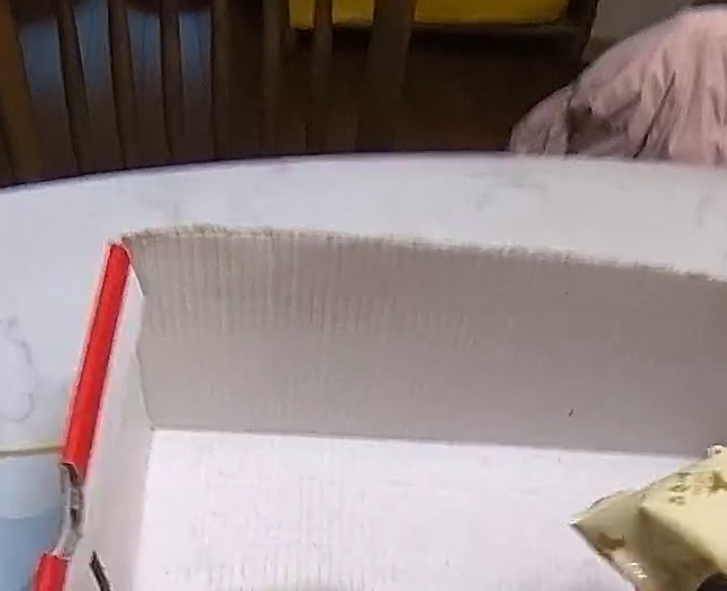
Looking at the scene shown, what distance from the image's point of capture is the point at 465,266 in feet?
0.97

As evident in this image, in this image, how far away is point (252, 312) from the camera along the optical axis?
12.06 inches

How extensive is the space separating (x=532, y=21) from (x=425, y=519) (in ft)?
6.07

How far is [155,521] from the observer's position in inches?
12.54

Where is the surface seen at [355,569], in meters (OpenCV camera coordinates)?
(-0.002, 0.105, 0.314)

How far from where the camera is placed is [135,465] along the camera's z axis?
302mm

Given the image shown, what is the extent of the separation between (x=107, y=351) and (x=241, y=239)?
0.06 metres

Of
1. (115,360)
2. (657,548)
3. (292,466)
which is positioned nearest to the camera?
(657,548)

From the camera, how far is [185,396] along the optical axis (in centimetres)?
33.4

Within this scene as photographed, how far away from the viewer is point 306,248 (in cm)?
28.9

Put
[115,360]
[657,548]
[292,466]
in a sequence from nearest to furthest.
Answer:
[657,548], [115,360], [292,466]

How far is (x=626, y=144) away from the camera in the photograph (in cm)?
76.1

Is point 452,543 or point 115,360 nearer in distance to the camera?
point 115,360

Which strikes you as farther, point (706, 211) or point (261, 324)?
point (706, 211)

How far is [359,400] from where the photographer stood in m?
0.34

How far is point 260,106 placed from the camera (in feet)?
6.36

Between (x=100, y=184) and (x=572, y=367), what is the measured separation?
28.6 centimetres

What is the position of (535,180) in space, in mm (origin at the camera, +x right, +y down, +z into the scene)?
(105, -72, 507)

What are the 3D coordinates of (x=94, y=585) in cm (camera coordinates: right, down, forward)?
(-8.1, 8.7, 23.5)

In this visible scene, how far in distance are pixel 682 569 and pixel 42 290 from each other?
33.3 centimetres

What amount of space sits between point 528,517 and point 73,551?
19.9 centimetres

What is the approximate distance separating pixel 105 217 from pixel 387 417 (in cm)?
20.3

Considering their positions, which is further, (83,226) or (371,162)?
(371,162)
